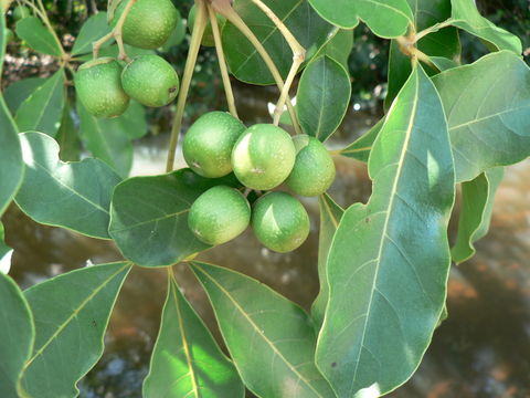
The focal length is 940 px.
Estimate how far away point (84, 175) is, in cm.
36.3
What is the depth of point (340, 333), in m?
0.308
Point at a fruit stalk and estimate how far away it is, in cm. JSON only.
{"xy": [222, 62], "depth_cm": 33.1}
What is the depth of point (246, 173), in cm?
31.3
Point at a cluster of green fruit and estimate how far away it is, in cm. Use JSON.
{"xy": [257, 174], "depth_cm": 31.2}
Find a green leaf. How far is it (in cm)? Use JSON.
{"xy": [324, 248], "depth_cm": 36.1}
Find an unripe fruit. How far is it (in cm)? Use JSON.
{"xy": [212, 144], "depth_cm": 32.2}
